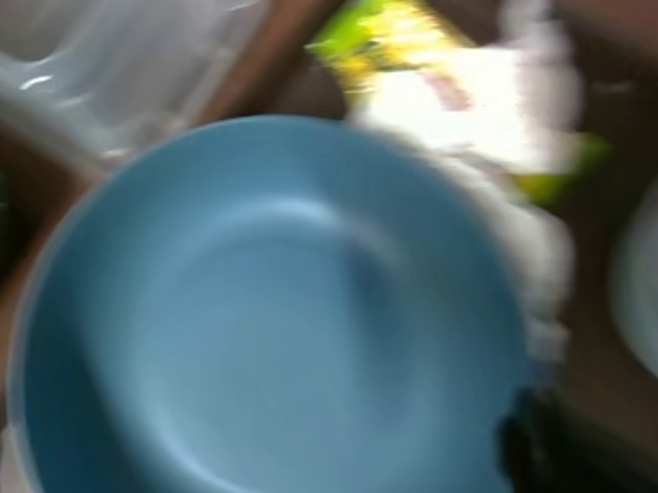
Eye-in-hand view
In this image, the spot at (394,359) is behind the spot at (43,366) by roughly 4.2 centimeters.
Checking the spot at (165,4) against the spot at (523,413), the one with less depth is the spot at (523,413).
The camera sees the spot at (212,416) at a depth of 25.0 centimeters.
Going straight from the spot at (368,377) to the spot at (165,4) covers 18.9 centimeters.
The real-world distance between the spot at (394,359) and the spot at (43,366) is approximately 15.2 centimeters.
